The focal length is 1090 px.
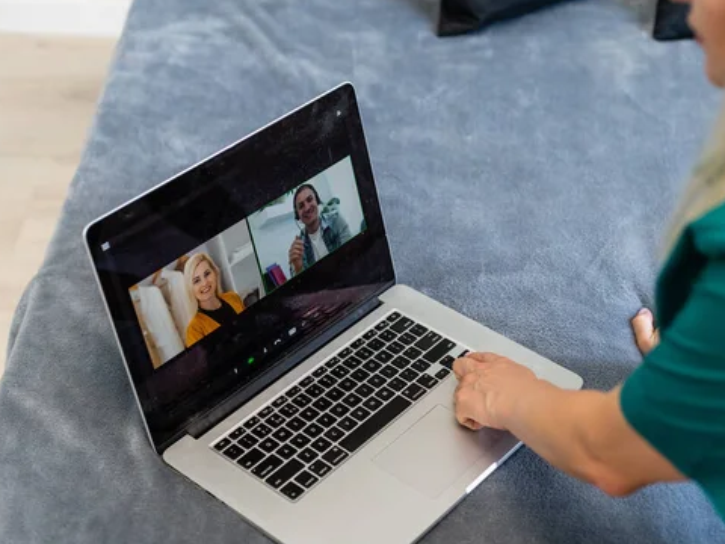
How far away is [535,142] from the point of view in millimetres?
1465

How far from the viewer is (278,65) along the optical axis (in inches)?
62.5

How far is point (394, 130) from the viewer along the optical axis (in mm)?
1488

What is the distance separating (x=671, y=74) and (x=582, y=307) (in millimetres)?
530

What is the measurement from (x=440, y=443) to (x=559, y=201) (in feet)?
1.47

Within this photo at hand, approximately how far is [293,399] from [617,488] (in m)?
0.36

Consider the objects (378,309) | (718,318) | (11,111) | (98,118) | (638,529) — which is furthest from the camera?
(11,111)

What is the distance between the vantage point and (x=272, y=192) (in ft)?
3.62

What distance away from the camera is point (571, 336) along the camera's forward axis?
119cm

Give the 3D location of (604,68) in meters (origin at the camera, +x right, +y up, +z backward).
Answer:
(0.35, 0.30, -1.59)

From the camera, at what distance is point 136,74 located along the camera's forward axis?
1.59m

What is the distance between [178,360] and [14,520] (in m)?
0.20

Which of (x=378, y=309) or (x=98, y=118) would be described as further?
(x=98, y=118)

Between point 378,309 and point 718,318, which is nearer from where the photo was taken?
point 718,318

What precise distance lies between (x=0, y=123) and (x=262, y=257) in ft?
4.84

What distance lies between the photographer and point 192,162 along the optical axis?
4.70ft

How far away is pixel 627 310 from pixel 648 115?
0.40 metres

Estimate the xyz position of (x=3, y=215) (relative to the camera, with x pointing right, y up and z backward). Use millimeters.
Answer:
(-708, 112, -2151)

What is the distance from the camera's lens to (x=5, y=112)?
7.87ft

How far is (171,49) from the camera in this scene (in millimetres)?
1634

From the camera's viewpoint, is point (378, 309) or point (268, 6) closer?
point (378, 309)

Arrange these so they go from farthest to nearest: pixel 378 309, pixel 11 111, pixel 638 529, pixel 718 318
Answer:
pixel 11 111
pixel 378 309
pixel 638 529
pixel 718 318

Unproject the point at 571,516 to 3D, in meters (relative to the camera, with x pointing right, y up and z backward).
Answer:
(0.19, -0.22, -1.00)
